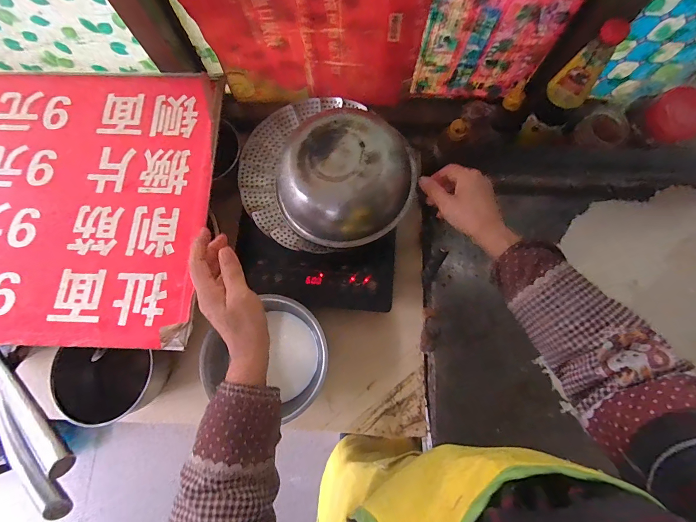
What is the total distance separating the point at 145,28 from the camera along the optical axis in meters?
0.48

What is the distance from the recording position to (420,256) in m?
0.65

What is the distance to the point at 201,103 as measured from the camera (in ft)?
1.78

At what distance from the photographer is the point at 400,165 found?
471 mm

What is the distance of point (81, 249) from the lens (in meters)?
0.49

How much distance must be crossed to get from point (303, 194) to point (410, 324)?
0.32 m

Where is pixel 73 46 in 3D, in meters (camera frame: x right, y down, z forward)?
(-0.492, -0.385, 0.580)

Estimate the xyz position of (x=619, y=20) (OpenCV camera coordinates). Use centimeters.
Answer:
(35.0, -31.1, 41.7)

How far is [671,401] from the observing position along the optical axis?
0.29m

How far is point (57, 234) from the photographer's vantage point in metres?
0.49

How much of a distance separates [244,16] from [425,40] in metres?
0.29

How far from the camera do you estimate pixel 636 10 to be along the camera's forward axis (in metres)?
0.42

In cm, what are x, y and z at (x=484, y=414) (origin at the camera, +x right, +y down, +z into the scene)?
(24.2, 27.2, 57.2)

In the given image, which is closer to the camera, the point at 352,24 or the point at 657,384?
the point at 657,384

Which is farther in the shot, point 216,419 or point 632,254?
point 632,254

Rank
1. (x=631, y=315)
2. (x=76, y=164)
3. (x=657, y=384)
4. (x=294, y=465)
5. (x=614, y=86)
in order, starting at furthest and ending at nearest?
(x=294, y=465), (x=614, y=86), (x=76, y=164), (x=631, y=315), (x=657, y=384)

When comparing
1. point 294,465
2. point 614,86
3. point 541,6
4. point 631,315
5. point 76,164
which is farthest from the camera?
point 294,465

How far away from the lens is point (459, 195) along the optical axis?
43.2 centimetres

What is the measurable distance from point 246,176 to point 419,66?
14.55 inches

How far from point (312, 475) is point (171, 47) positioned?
145.7cm

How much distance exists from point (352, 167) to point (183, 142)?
0.30m

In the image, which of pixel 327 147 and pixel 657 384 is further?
pixel 327 147

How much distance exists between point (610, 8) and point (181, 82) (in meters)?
0.65
